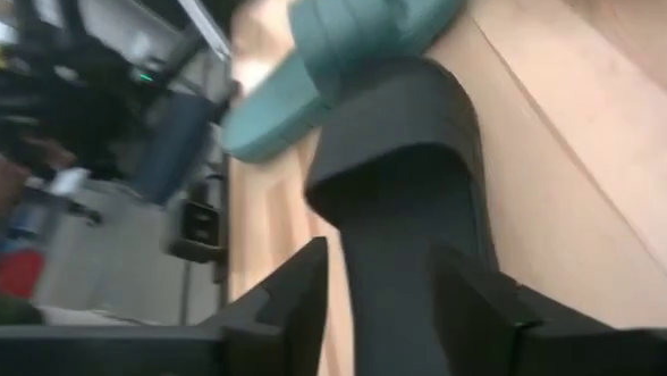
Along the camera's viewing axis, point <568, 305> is 159 millimeters out.
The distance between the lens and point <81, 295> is 3014 millimeters.
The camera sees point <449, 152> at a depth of 170 millimeters.
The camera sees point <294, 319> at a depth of 62 millimeters.
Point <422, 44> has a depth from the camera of 272 millimeters.
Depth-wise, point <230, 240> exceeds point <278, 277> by 277 millimeters.
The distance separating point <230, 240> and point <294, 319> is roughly 307 millimeters.
